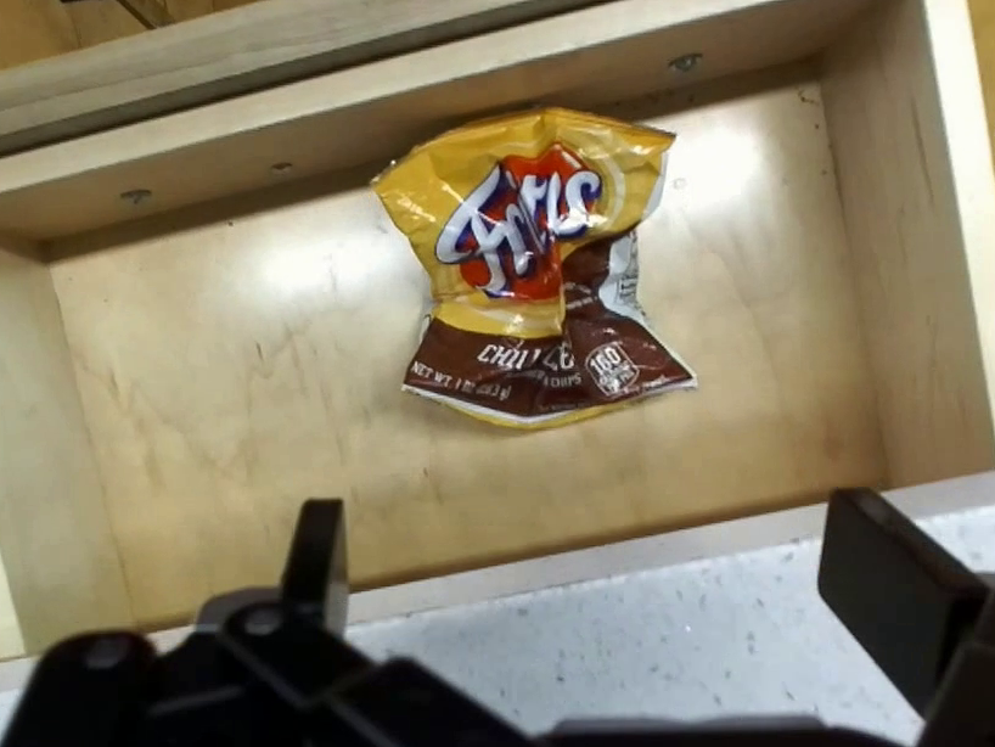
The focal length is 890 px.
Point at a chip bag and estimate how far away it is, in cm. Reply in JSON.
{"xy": [521, 198], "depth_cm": 33.0}
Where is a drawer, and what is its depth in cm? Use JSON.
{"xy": [163, 281], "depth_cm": 40.3}
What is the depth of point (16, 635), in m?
0.33
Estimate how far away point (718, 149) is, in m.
0.37
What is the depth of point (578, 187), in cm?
32.8
